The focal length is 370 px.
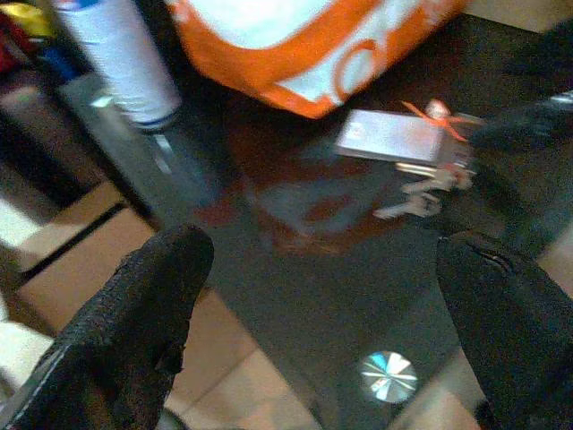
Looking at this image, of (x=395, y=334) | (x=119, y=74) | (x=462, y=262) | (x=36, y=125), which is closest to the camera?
(x=462, y=262)

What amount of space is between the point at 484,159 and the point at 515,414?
0.248m

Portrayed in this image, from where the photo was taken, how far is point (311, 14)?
0.874 ft

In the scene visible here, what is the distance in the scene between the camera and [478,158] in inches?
10.98

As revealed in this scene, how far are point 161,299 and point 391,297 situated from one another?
192 millimetres

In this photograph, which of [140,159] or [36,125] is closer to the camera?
[140,159]

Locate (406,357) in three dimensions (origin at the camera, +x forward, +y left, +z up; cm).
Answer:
(21.5, -6.9, -8.3)

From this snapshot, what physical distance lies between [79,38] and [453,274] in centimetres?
35.6

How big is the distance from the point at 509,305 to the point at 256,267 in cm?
21.0

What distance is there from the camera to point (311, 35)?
10.91 inches

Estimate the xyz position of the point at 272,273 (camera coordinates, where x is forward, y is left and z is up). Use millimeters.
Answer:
(263, 12, -41)

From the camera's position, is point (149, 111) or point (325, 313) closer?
point (325, 313)

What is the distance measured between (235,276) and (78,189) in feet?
2.550

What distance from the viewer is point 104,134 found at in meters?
0.401

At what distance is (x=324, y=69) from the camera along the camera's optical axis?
0.987ft

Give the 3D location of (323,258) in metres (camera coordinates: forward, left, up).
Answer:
(0.261, -0.024, -0.030)

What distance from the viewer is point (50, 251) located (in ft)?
2.515

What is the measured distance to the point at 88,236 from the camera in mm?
767

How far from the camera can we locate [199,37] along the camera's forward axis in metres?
0.300

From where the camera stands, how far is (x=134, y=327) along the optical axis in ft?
0.205

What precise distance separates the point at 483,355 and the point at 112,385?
73mm

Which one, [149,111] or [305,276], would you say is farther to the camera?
[149,111]

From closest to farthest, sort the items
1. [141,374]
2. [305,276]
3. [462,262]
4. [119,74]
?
[141,374] < [462,262] < [305,276] < [119,74]
